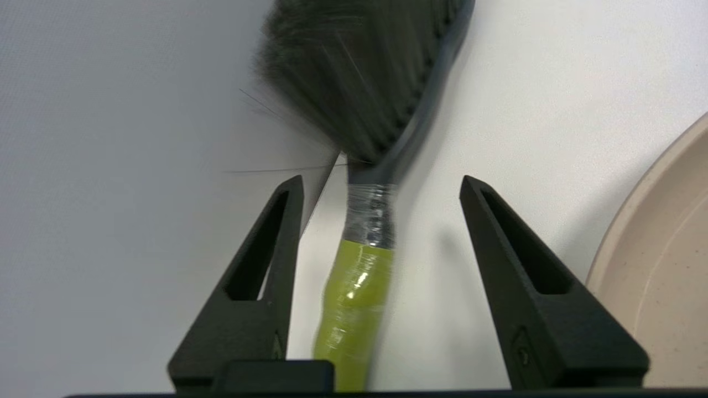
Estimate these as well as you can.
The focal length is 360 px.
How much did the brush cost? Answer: Can't tell from the photo.
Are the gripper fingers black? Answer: Yes, they're black.
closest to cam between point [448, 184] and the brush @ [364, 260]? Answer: The brush @ [364, 260]
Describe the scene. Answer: A brush with dark bristles and a yellow-green grip lies on a white surface, seen between two black gripper fingers. Part of a round beige object is visible at the right edge. A plain grey area fills the left side.
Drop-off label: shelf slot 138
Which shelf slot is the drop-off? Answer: The drop-off is shelf slot 138.
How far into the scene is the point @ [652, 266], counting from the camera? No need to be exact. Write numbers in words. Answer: Twelve centimetres
